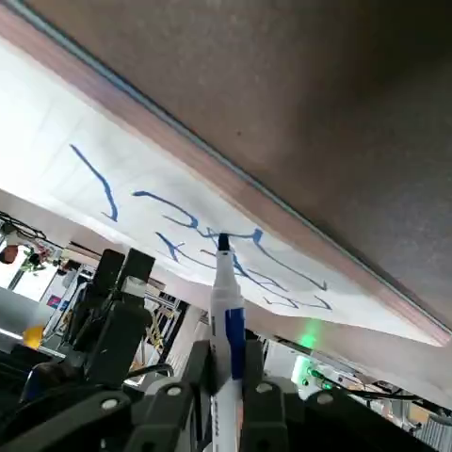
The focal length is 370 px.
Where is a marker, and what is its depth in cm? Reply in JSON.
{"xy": [227, 313], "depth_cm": 14.2}
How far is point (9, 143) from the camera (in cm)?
14.0
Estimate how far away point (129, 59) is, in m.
0.07
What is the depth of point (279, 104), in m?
0.07
